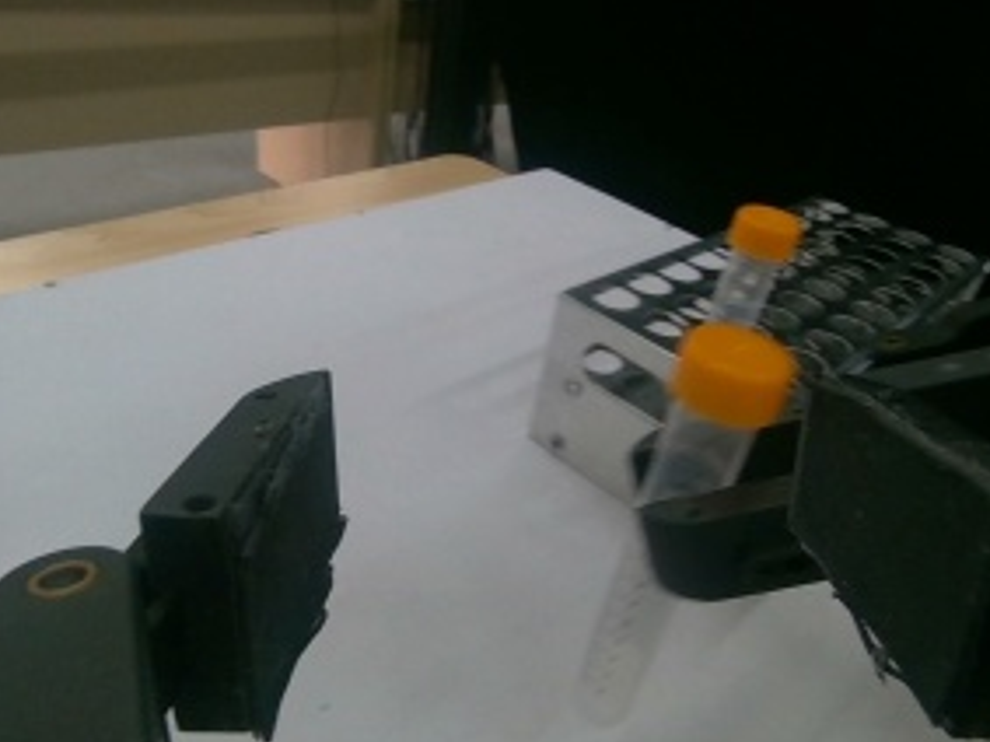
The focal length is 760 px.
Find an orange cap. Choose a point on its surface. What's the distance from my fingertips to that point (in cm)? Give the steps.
Where the fingertips would meet: pixel (556, 426), depth: about 11.2 cm
Orange cap: pixel (732, 369), depth: about 13.7 cm
Forward = object depth - fingertip depth = 13.7 - 11.2 = 2.5 cm
Right of the fingertips: about 3.4 cm
Down from the fingertips: about -1.0 cm
Total distance = sqrt(forward^2 + right^2 + down^2) = sqrt(2.5^2 + 3.4^2 + (-1.0)^2) = 4.3 cm
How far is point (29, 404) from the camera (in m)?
0.32
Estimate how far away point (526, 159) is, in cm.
155.5
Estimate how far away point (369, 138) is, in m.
1.81
